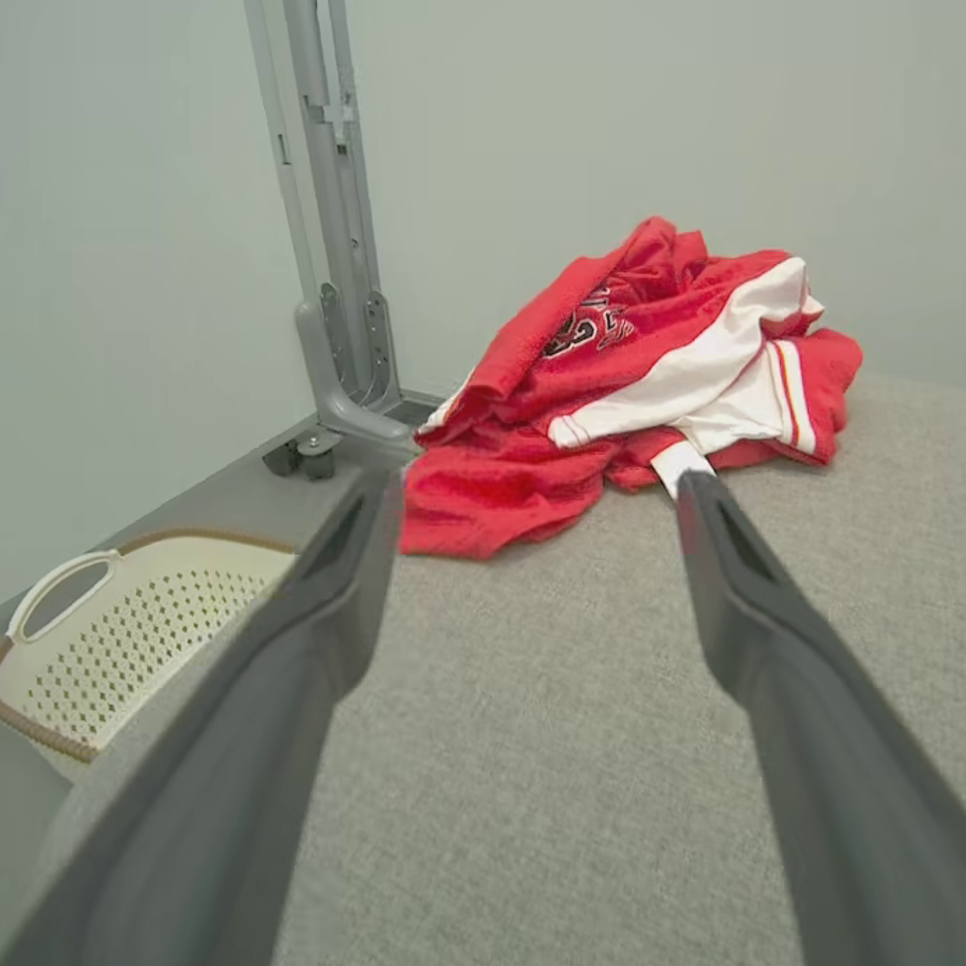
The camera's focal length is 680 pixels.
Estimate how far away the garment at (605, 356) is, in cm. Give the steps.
Real size ~ 12.7 cm
Endpoints: (578, 259), (642, 487)
Size in the image = sqrt((642 - 578)**2 + (487 - 259)**2) = 237 px
Depth = focal length * real size / size in the image = 680 * 12.7 / 237 = 36.4 cm
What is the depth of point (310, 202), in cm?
89.4
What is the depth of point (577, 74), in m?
0.75
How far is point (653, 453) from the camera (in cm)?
34.4
